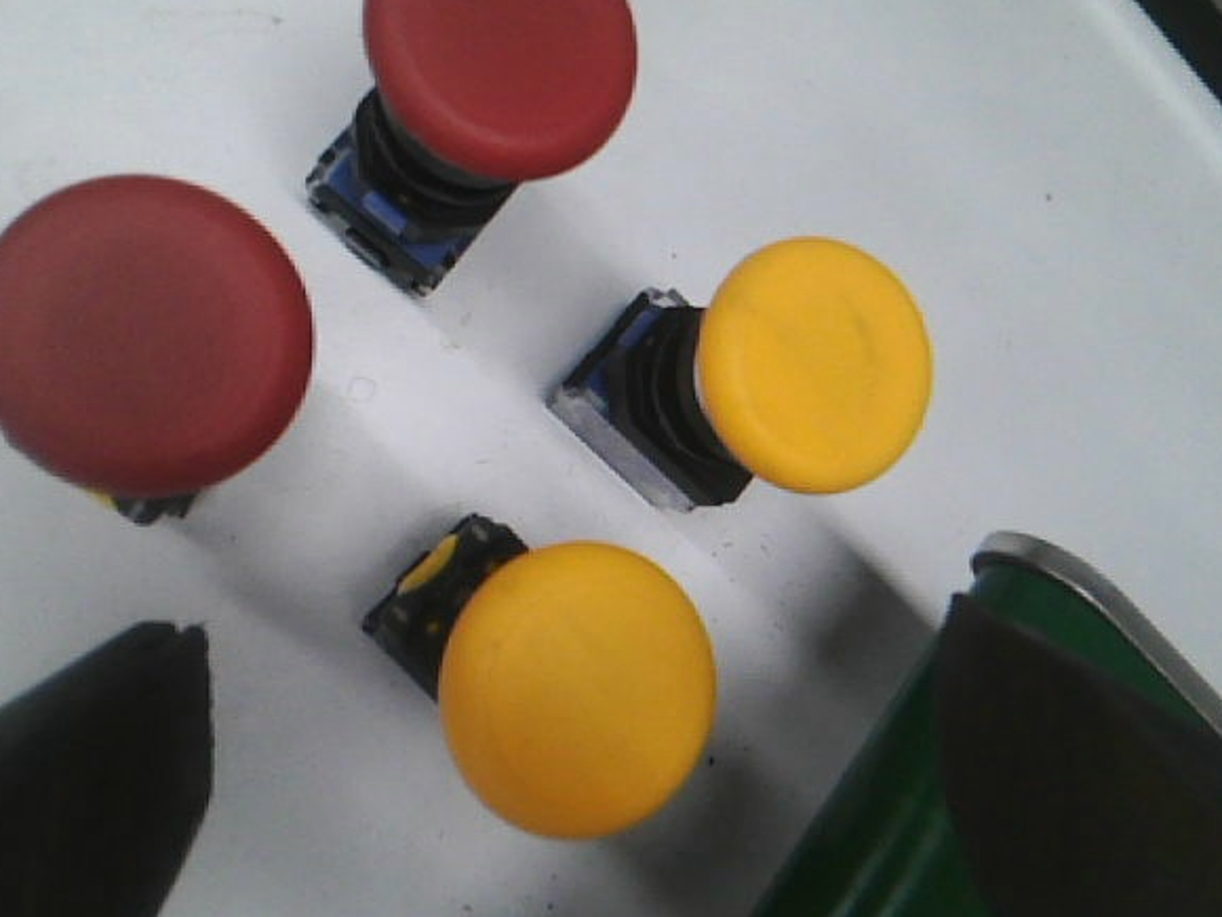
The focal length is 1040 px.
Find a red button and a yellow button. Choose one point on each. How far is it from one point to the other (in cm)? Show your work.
Red button: at (142, 319), depth: about 12.4 cm
Yellow button: at (578, 677), depth: about 13.8 cm
Difference in the image plane: about 6.9 cm
Depth difference = 13.8 - 12.4 = 1.4 cm
Total distance = sqrt(difference in the image plane^2 + depth difference^2) = sqrt(6.9^2 + 1.4^2) = 7.0 cm
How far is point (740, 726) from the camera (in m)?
0.226
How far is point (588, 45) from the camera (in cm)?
14.3
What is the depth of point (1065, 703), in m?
0.095
